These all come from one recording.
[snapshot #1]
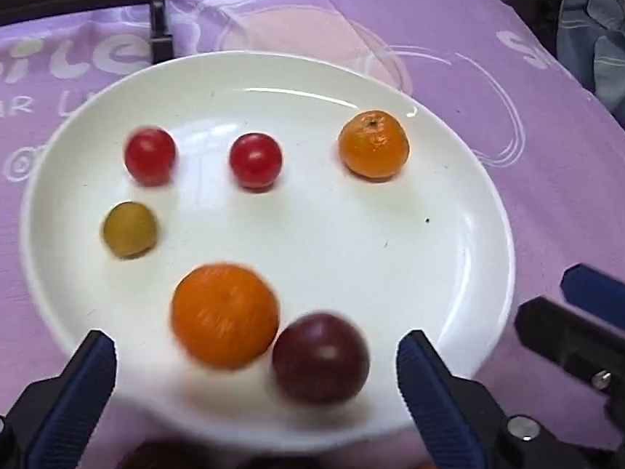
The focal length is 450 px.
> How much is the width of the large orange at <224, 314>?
about 0.04 meters
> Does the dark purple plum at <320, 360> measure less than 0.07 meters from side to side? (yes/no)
yes
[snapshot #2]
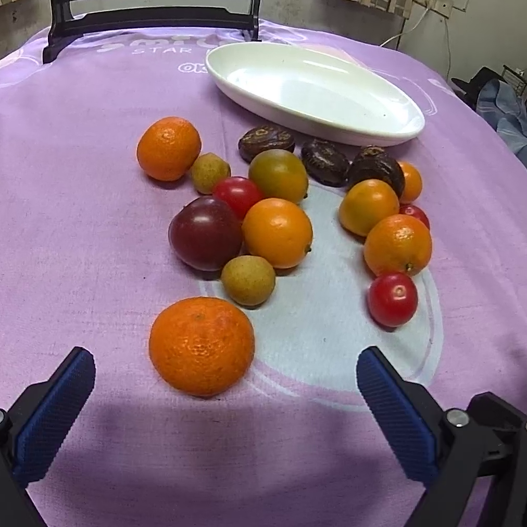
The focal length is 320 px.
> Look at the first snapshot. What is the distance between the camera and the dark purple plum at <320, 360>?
about 0.16 meters
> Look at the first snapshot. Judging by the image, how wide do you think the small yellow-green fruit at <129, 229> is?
about 0.03 meters
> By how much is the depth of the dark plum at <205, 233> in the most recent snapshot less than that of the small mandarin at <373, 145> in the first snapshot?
0.10 meters
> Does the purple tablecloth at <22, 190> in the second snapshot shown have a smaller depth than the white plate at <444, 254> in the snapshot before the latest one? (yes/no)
yes
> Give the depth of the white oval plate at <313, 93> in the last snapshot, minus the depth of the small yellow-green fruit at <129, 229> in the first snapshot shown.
0.13 meters
